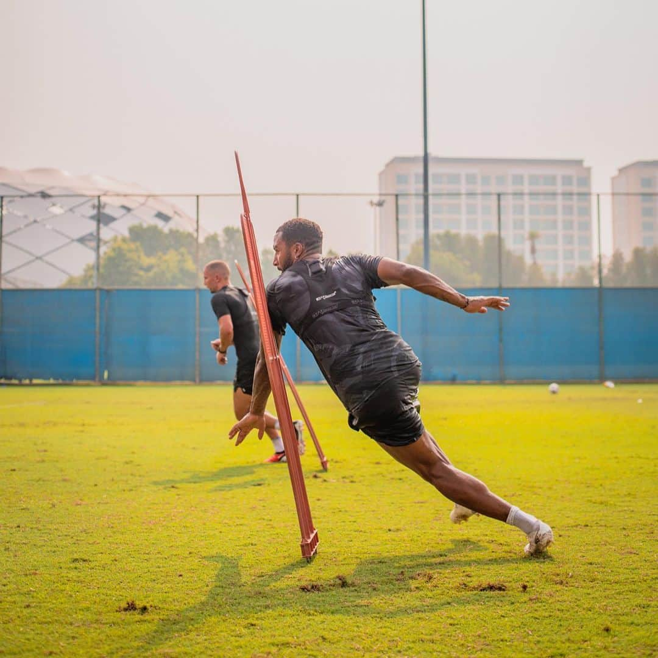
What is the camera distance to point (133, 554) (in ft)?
16.5

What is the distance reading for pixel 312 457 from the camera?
955cm

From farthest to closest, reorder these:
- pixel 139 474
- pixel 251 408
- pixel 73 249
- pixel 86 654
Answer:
1. pixel 73 249
2. pixel 139 474
3. pixel 251 408
4. pixel 86 654

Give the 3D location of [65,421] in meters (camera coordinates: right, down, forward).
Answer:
(-4.45, 1.57, 14.11)

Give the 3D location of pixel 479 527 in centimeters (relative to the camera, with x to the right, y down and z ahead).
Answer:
(106, 140, 589)

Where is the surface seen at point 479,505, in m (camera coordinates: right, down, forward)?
(0.87, 1.02, 4.84)

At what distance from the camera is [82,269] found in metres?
30.6

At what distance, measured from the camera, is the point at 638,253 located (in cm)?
2994

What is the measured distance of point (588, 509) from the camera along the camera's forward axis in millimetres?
6332

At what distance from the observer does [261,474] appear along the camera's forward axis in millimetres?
8336

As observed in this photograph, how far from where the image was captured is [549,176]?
59.8 metres

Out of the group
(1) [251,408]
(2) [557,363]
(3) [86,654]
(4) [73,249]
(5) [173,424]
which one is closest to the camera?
(3) [86,654]

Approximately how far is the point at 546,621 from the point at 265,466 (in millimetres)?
5509

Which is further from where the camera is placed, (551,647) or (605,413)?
(605,413)

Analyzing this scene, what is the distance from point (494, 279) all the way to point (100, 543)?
24.8 m

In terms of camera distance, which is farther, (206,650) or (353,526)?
(353,526)

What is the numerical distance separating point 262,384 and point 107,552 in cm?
140

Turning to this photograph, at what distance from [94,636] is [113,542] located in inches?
72.5

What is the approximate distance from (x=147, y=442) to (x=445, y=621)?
26.1 feet

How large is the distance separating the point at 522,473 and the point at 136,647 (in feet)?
17.8

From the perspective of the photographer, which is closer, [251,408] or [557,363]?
[251,408]

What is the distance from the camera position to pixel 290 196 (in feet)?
94.0

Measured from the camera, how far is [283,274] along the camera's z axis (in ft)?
16.3
